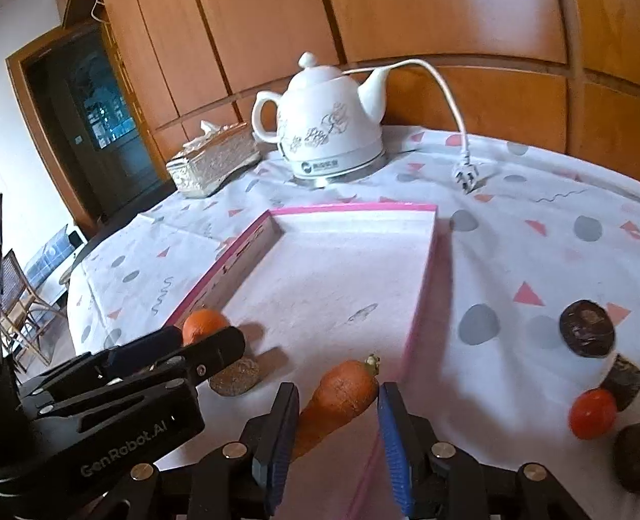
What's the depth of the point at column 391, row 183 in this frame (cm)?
36.9 centimetres
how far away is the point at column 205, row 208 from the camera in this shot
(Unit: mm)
531 millimetres
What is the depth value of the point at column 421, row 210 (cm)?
27.1 centimetres
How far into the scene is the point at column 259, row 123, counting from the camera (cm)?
48.9 centimetres
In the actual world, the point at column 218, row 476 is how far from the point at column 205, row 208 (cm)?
52.5 centimetres
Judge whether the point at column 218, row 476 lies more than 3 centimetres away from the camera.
yep
